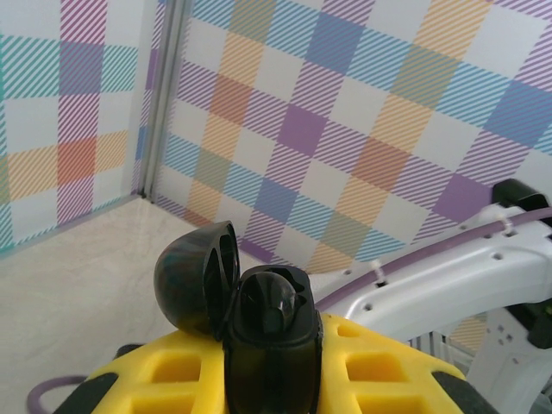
Given pixel (482,172) and the black charging case @ (272,331), return the one farther from the camera.
Answer: pixel (482,172)
Tell me the distance from the viewpoint to pixel (239,306). [inches]
Answer: roughly 3.0 in
Pixel (147,191) is how far from the camera? [inches]
Answer: roughly 35.2 in
Please report the distance between the lens and pixel (352,141). [inches]
Answer: roughly 27.1 in
From this vantage point, how far off is pixel (184,210)? [inches]
Answer: roughly 35.7 in
What depth does the camera see pixel (498,14) at? [inches]
Answer: roughly 21.1 in
How far off is pixel (297,326) from the black charging case @ (272,331)? [inches]
Answer: roughly 0.2 in
What is the depth value of pixel (297,326)? [inches]
Answer: roughly 2.8 in
